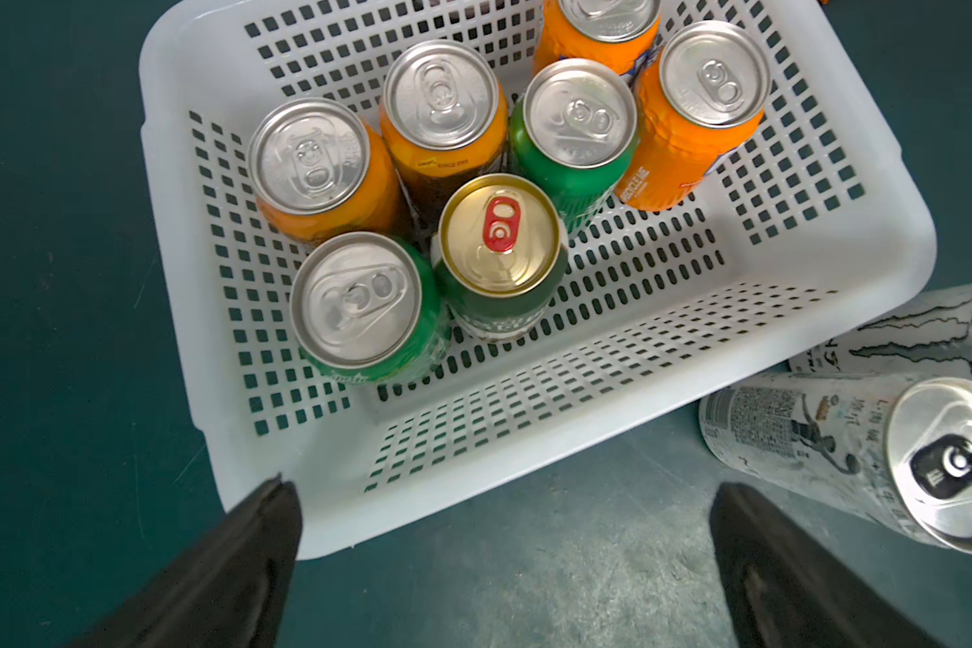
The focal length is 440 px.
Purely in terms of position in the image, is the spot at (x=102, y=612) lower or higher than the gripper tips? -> lower
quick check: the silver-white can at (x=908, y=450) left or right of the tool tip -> right
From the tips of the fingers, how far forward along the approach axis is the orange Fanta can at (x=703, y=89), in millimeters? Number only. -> 161
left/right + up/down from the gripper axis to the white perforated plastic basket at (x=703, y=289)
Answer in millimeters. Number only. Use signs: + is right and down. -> [+137, +69]
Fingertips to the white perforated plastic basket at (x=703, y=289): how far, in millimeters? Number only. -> 254
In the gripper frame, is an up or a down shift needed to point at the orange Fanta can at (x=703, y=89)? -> up
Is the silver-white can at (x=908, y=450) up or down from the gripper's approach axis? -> down
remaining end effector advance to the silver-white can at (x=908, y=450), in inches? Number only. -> 1.9
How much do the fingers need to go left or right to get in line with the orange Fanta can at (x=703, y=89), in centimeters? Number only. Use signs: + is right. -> +9.5
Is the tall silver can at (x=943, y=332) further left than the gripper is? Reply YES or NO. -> NO
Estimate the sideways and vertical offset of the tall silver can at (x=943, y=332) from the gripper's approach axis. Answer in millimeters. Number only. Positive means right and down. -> [+194, +28]
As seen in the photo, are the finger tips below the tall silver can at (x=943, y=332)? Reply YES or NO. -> YES
